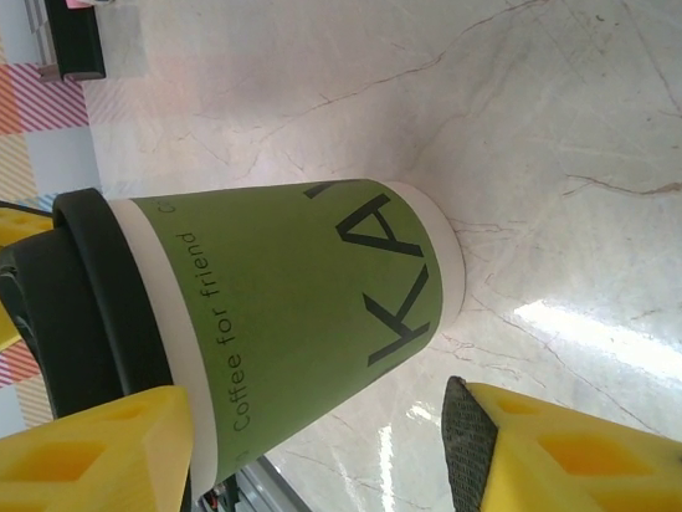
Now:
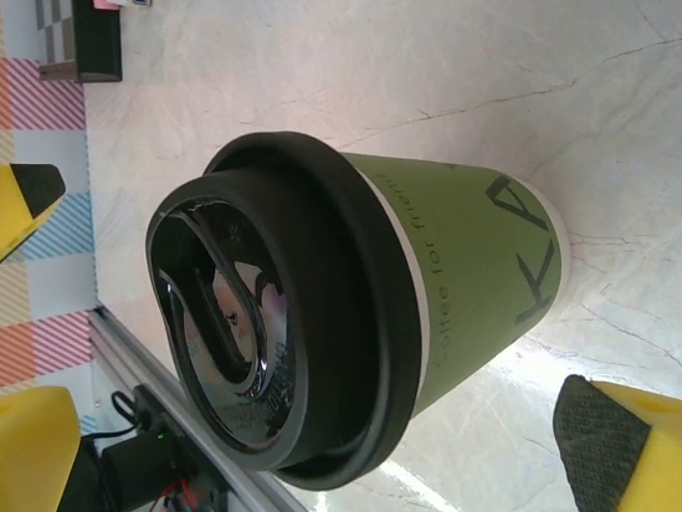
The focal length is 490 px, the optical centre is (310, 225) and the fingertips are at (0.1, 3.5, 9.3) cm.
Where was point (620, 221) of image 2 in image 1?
[494, 207]
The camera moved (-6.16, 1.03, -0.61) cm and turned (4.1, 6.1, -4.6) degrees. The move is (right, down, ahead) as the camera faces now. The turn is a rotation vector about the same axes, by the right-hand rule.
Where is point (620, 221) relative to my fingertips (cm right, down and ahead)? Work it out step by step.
In image 1: (494, 207)
Lens distortion: small
Corrected for the turn = (494, 207) rotated by (-4.1, -6.1, 4.6) degrees = (436, 254)
Parallax in x = 436 − 620 = -184 px
Pixels from centre = 436 − 310 = 126 px
Depth = (focal length × move right − pixels from centre × move ahead) ÷ parallax = (490 × (-6.16) − 126 × (-0.61)) ÷ (-184) = (-3018.4 − (-76.86)) ÷ (-184) = -2941.54 ÷ (-184) = 16.0 cm
Right of the camera = (x − centre x) × depth ÷ focal length = (620 − 310) × 16.0 ÷ 490 = 10.1 cm
Down from the camera = (y − centre y) × depth ÷ focal length = (221 − 225) × 16.0 ÷ 490 = -0.1 cm
From the fingertips = (right, down, depth) − fingertips = (10.1, -0.1, 16.0) − (0.1, 3.5, 9.3) = (10.0, -3.6, 6.7) cm
If I closed now, would that point be between the fingertips? no
